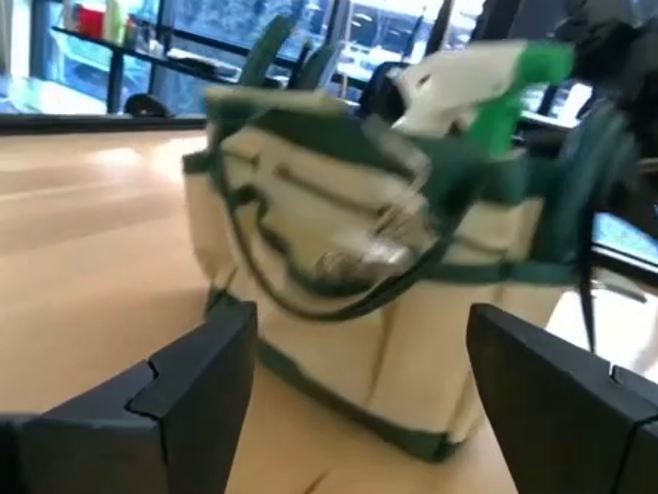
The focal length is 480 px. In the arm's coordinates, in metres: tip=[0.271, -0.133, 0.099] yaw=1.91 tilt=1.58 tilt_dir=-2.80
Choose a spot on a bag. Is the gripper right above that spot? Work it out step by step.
Bag: at (304, 175)
Going straight down, the gripper lands: below the image
Offset right in the image ≈ -0.018 m
Offset up in the image ≈ 0.118 m
Image right, in the arm's axes = (cos(yaw), sin(yaw)) = (cos(1.91), sin(1.91)) = (-0.333, 0.943)
Image up, in the arm's axes = (-sin(yaw), cos(yaw)) = (-0.943, -0.333)
Move = offset right × image right + offset up × image up = -0.018 × (-0.333, 0.943) + 0.118 × (-0.943, -0.333) = (-0.105, -0.056) m
Goal = tip + move = (0.271, -0.133) + (-0.105, -0.056) = (0.166, -0.189) m
Distance to move = √((-0.105)² + (-0.056)²) = 0.119 m
Lined up (within 0.02 m)? 0.119 ≥ 0.02, so no
